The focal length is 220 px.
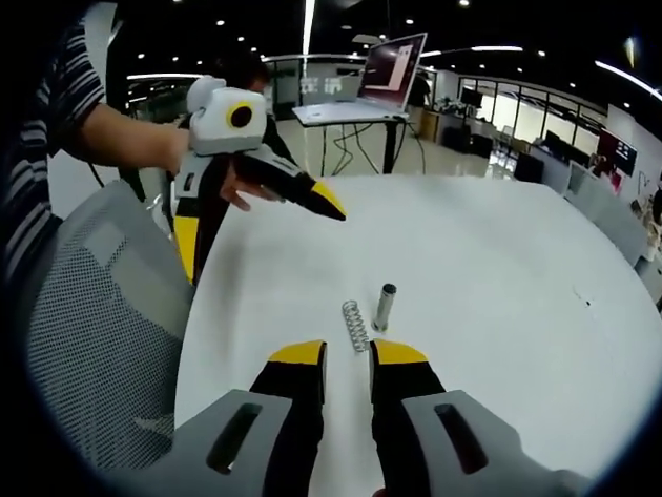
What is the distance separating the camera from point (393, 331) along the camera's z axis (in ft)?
0.662

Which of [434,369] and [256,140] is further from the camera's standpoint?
[256,140]

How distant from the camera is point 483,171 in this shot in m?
3.055

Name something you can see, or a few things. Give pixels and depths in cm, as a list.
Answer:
- spring (355, 325): 20.7 cm

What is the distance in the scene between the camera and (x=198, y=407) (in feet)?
0.434

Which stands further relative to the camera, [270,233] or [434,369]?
[270,233]

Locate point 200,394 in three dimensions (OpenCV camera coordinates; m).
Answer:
(-0.120, 0.132, 0.143)

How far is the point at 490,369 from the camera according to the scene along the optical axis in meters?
0.152

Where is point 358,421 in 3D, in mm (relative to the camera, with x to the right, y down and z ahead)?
(20, 136, 134)

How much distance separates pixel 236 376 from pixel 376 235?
0.259 metres

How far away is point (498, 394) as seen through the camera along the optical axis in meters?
0.129

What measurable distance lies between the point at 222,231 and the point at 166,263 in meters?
0.131

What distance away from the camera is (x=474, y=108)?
131.28 inches

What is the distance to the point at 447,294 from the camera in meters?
0.233

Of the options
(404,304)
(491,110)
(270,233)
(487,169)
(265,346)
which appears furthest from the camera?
(491,110)

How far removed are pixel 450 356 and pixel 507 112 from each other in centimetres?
585.4

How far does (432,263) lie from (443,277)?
0.094 feet

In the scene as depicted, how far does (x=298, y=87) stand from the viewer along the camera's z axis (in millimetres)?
4106
